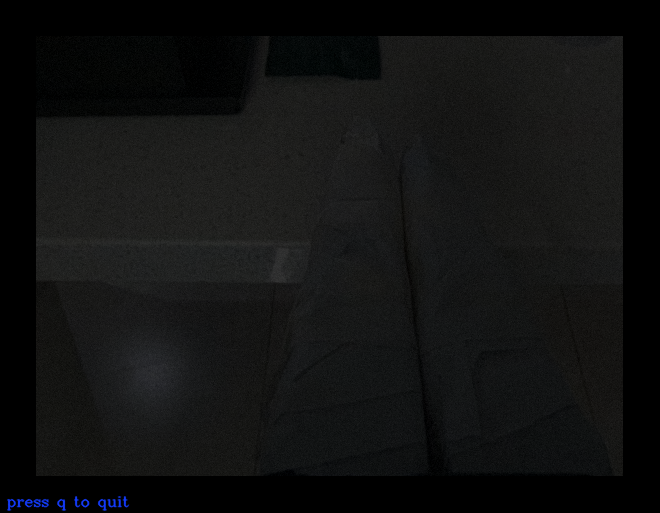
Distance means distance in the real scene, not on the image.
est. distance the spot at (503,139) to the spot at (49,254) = 11.0 inches
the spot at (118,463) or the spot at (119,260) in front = the spot at (119,260)
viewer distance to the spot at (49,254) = 14.5 inches
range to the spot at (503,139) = 15.5 inches
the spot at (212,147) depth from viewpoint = 15.5 inches
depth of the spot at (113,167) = 15.2 inches
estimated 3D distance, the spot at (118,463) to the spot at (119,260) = 37.2 inches
